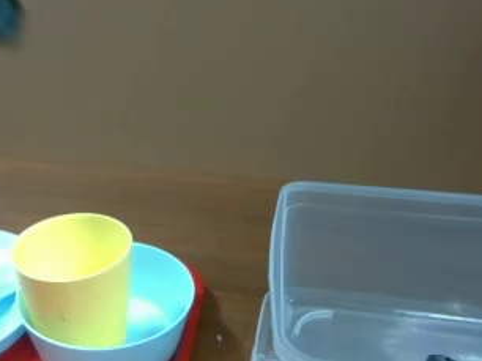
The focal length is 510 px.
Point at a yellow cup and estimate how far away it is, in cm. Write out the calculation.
Pixel: (73, 248)
Edges: (67, 343), (74, 214)
Apparent span = sqrt((74 - 67)^2 + (343 - 214)^2) = 129 px
Real span: about 8.7 cm
Depth = focal length * real span / apparent span = 510 * 8.7 / 129 = 34.4 cm
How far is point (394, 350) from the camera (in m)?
0.36
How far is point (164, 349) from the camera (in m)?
0.32
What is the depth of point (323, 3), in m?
0.53
